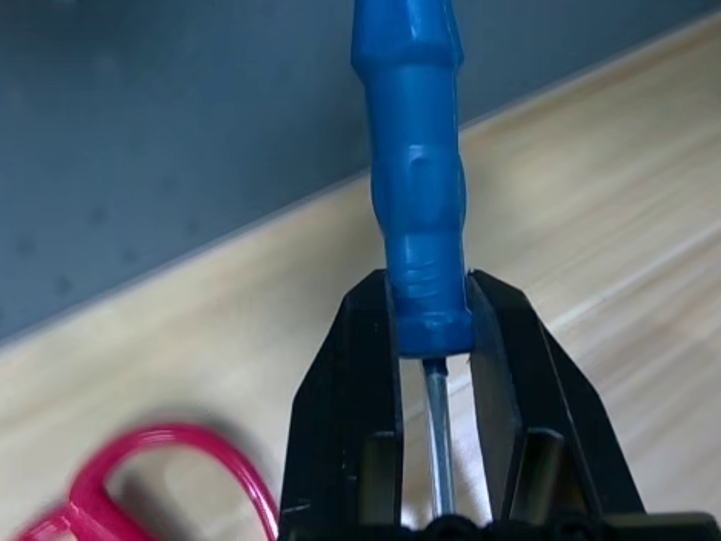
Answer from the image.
hey which is further back, pixel (655, 457) or pixel (481, 285)
=> pixel (655, 457)
hey which is further back, pixel (395, 13) or pixel (555, 437)
=> pixel (395, 13)
hey which is further back, pixel (423, 219) or pixel (534, 435)
=> pixel (423, 219)
how far apart pixel (179, 540) and pixel (534, 435)
Round it. Don't use digits.
=> fifteen centimetres
what is distance between pixel (655, 457) and pixel (481, 285)
Round it. Don't use digits.
=> eleven centimetres
How far does pixel (179, 540) lie from the point of view of this shot? Round it. Don't use digits.
=> nineteen centimetres
